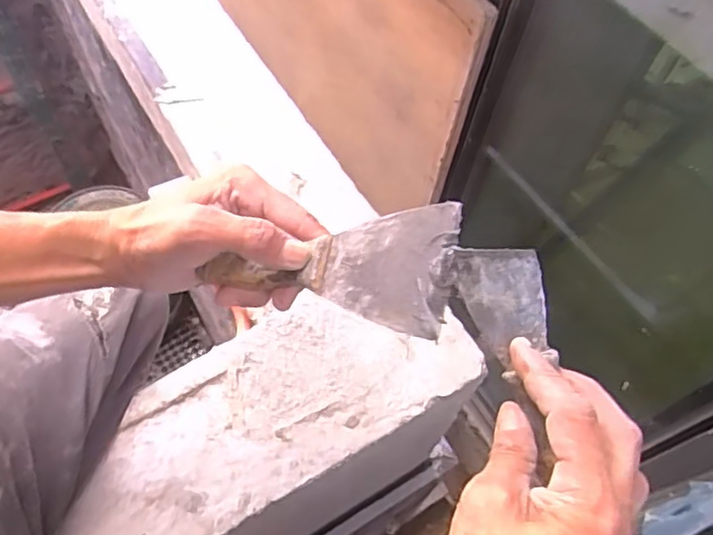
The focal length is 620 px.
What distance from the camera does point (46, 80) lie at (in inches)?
66.63

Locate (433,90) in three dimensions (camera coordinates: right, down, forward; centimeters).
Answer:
(11.0, -25.3, 89.0)

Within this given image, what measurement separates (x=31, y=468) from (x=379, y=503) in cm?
56.8

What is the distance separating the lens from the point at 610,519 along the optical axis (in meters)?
0.274

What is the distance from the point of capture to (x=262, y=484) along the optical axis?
0.540m

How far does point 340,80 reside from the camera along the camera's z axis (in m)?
1.207

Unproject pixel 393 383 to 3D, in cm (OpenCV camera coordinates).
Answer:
(3.6, 11.1, 59.8)

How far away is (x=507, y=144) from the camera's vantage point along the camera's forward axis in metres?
1.151

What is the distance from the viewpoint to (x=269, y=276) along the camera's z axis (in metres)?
0.371

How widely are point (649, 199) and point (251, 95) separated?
1.102 m

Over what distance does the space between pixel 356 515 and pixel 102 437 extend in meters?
0.480

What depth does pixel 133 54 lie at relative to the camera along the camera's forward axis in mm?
805

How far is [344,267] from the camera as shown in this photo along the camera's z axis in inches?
13.87

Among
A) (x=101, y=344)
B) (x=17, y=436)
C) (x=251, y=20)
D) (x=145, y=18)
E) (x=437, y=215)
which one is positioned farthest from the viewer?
(x=251, y=20)

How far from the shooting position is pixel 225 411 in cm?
56.8

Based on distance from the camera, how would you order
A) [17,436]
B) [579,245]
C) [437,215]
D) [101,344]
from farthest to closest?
1. [579,245]
2. [101,344]
3. [17,436]
4. [437,215]

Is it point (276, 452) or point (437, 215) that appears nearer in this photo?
point (437, 215)

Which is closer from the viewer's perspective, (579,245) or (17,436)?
(17,436)

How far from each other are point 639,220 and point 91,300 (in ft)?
4.586

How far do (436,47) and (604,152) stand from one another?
1.108 m

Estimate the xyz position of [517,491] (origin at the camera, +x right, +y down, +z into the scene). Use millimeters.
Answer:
(76, 106, 296)

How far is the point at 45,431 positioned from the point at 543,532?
38.3 centimetres

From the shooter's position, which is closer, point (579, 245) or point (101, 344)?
point (101, 344)
